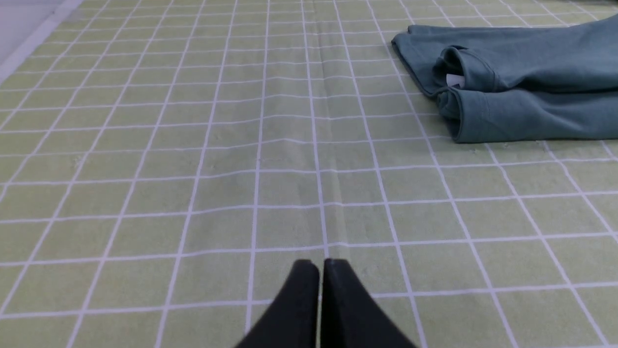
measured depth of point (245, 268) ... 27.9 cm
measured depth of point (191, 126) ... 41.0 cm
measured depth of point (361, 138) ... 38.8 cm
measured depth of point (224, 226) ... 30.7 cm
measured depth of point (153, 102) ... 44.4 cm
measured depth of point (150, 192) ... 33.9 cm
